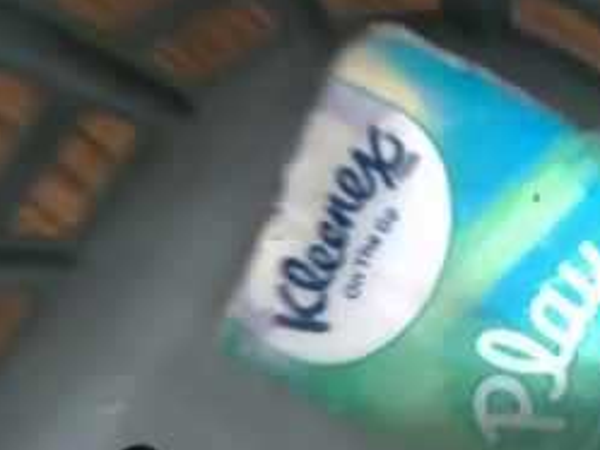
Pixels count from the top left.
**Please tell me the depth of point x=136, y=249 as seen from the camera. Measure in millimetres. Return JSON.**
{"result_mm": 136}

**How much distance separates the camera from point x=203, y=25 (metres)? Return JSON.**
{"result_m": 0.113}

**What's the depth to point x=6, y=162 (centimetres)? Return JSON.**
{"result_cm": 10.6}

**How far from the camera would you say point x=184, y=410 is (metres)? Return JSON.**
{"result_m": 0.143}

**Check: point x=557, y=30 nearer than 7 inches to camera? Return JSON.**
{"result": true}

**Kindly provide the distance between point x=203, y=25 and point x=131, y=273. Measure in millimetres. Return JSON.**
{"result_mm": 46}

